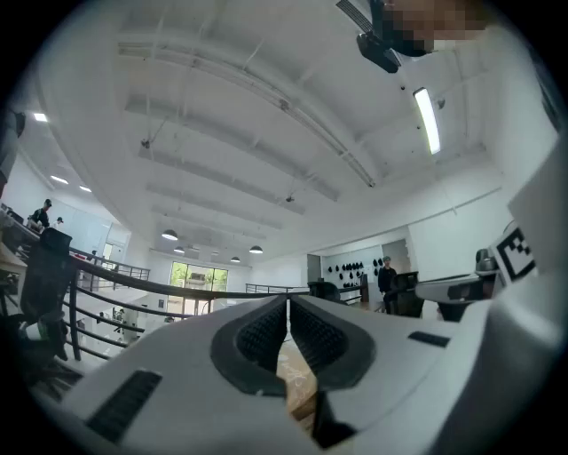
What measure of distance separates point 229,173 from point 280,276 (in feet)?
16.008

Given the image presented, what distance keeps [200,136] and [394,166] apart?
4.494 meters

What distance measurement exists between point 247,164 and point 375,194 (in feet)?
11.305

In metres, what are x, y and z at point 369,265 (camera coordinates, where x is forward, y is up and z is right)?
(4.689, -1.491, 3.308)

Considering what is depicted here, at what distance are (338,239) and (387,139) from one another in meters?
2.865

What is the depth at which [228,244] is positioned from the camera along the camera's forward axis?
706.3 cm

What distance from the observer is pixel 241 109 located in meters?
1.787

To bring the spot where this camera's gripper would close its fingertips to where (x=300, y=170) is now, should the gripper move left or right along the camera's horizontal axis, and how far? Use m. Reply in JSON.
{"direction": "right", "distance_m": 0.347}

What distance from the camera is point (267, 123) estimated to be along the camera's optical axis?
2065mm

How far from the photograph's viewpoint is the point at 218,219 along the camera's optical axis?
5.175 meters

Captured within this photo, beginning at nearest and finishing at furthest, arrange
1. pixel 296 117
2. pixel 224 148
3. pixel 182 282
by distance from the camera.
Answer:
pixel 296 117
pixel 224 148
pixel 182 282

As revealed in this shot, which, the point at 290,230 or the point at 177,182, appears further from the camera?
the point at 290,230

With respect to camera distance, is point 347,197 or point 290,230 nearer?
point 347,197

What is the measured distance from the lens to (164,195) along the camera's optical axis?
3.598 metres

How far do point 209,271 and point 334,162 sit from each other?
745.5 centimetres

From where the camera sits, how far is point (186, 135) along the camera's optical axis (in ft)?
6.926

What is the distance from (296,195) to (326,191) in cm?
90.9

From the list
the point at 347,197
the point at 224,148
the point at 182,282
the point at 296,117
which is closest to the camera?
the point at 296,117

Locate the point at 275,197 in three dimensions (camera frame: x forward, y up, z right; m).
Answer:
(4.185, 0.952, -0.329)

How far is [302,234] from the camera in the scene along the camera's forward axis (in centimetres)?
508.4

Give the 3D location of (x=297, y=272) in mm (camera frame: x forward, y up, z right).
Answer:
(5406, -1871, 494)

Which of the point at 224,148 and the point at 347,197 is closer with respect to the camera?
the point at 224,148

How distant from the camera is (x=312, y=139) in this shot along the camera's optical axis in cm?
231.8

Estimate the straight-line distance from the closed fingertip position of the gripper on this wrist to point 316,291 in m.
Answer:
1.081

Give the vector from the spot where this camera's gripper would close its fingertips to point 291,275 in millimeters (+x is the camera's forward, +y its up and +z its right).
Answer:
(5512, -2012, 237)

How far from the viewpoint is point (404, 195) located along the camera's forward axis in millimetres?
2599

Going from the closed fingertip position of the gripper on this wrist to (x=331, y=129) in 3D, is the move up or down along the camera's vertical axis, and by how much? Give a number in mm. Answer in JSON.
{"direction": "up", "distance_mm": 1689}
